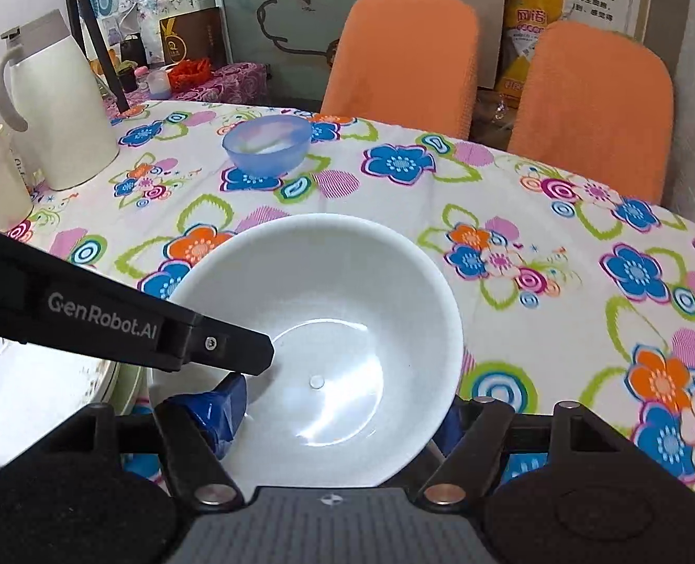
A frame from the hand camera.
1. Estimate depth: pixel 202,128. Reply in plain English.
About 53.0 cm.
2. Which has the larger depth value, pixel 132,309 or pixel 412,203? Reply in plain English.
Probably pixel 412,203.
3. Estimate the real-world distance between pixel 132,309 and pixel 638,264. Reply in plain English.
That's roughly 42.0 cm.
4. What is the distance between the camera and pixel 605,137? Reply in plain English.
It's about 68.1 cm away.
5. Quick one: depth of pixel 98,346? Reply in plain English.
Roughly 7.3 cm.
6. What's the distance to pixel 638,264 from the camera position? Reply in plain English.
31.8 cm, roughly.
7. Pixel 270,170 — depth? Reply in plain English.
40.3 cm.
